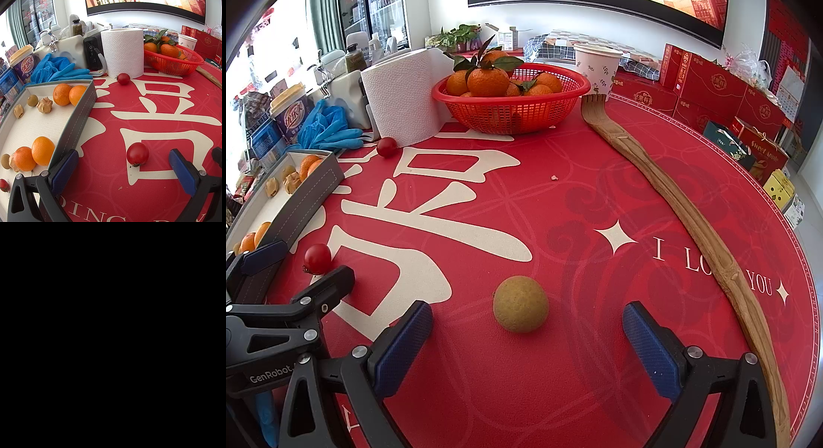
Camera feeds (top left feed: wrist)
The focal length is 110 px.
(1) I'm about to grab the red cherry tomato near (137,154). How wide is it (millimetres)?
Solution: Maybe 23 mm.
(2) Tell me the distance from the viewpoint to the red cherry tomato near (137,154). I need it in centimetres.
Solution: It's about 9.5 cm away.
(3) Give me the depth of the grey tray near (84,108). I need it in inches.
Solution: Roughly 5.2 in.
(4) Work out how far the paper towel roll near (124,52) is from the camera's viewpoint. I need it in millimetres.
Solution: 157 mm from the camera.
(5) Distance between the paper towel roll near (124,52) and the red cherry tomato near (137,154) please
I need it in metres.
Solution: Around 0.158 m.
